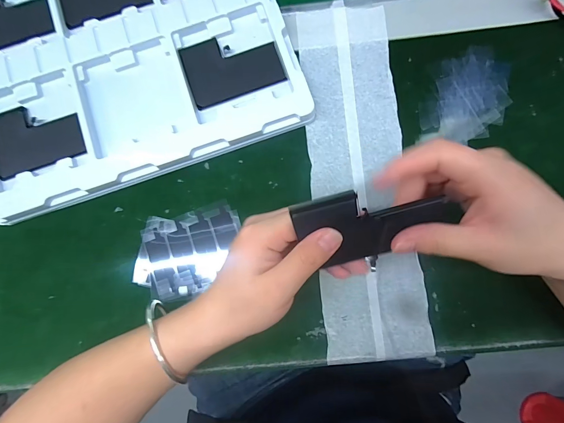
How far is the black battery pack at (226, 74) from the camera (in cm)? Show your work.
Endpoints: (187, 81), (276, 50)
Actual size ≈ 9.2 cm
Size in pixels = sqrt((276 - 187)^2 + (81 - 50)^2) = 94 px
Focal length ≈ 300 px
Distance = focal length * actual size / size in pixels = 300 * 9.2 / 94 = 29.4 cm
